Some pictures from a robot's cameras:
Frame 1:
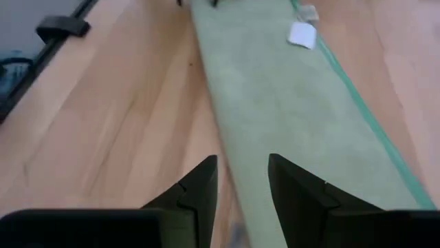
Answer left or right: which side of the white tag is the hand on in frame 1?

left

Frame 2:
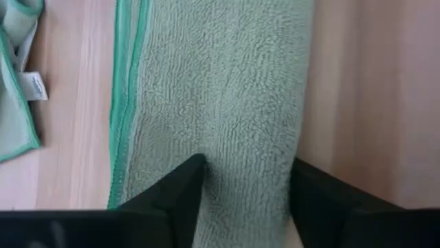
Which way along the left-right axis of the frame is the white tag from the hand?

left

